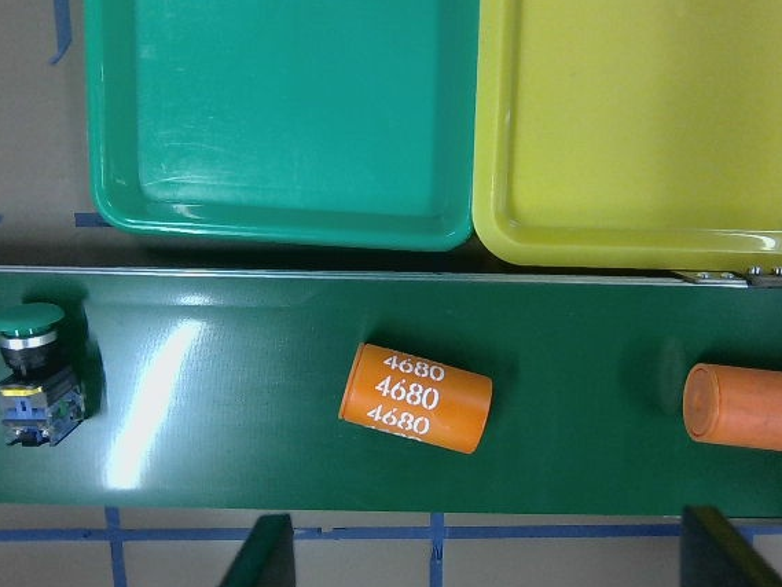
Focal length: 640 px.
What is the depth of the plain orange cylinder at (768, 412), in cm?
37.7
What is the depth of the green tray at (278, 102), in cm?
40.3
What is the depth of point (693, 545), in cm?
13.8
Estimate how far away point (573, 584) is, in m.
0.494
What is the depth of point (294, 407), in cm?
38.9
